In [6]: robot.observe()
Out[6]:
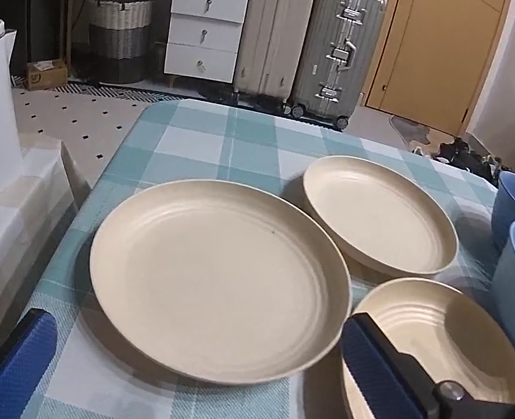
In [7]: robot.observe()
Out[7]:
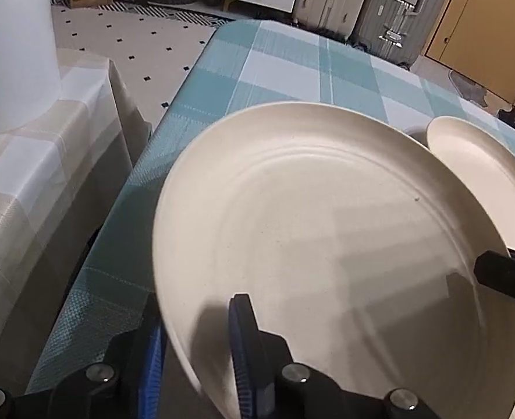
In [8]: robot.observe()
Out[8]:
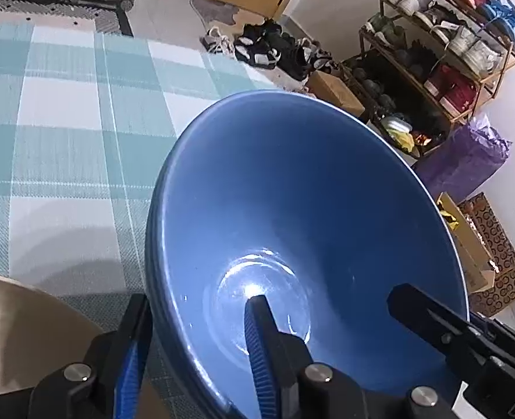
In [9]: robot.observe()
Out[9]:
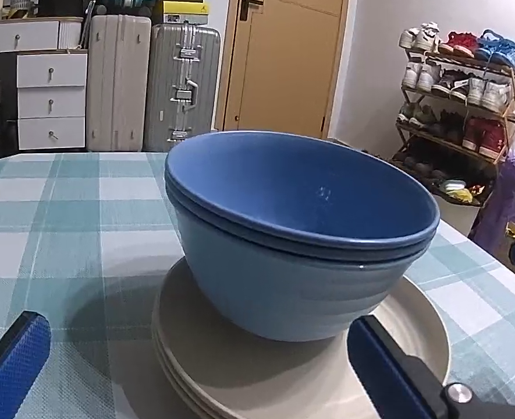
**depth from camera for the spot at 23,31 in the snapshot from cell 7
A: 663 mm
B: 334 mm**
B: 334 mm

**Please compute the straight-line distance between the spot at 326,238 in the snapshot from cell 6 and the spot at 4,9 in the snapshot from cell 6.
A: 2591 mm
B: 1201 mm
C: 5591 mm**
A: 2591 mm

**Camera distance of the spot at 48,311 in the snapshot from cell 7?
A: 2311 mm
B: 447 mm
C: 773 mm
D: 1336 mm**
B: 447 mm

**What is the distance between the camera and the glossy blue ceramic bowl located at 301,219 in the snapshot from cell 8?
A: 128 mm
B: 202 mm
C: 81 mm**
B: 202 mm

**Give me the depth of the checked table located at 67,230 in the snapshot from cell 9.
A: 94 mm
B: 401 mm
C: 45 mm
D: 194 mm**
B: 401 mm

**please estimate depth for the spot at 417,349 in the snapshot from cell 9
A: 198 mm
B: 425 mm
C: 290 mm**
C: 290 mm

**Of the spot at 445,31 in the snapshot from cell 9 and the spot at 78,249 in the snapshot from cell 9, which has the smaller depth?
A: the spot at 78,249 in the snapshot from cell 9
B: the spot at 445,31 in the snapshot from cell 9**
A: the spot at 78,249 in the snapshot from cell 9

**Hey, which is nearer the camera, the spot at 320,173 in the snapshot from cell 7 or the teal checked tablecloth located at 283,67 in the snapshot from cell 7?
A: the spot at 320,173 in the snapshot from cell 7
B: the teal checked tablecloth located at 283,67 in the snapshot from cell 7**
A: the spot at 320,173 in the snapshot from cell 7

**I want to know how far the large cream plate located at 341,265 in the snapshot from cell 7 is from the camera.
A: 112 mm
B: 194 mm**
B: 194 mm

